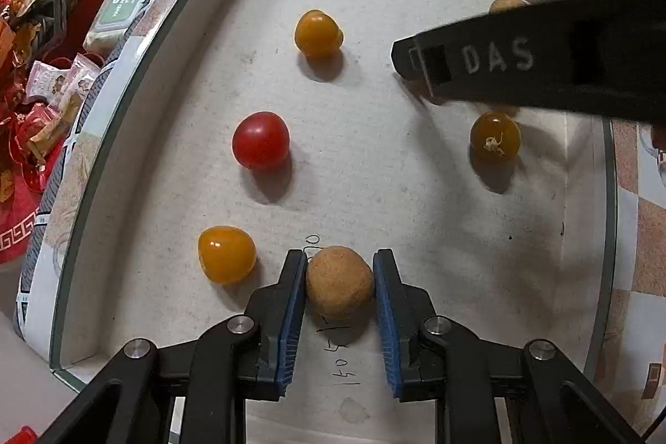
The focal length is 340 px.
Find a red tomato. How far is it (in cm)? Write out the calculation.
Pixel: (261, 139)
Edge pixels: (232, 140), (289, 140)
Size in the image = 289 − 232 = 57 px
Real size ≈ 2.1 cm
Depth = focal length × real size / size in the image = 340 × 2.1 / 57 = 12.5 cm
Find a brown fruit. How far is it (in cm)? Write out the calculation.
Pixel: (338, 274)
Edge pixels: (313, 256), (359, 306)
Size in the image = √((359 − 313)² + (306 − 256)²) = 68 px
Real size ≈ 2.3 cm
Depth = focal length × real size / size in the image = 340 × 2.3 / 68 = 11.5 cm
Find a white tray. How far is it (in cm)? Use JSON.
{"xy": [505, 254], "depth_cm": 13.7}
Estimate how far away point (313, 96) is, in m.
0.150
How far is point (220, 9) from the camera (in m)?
0.162
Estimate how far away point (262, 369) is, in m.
0.066
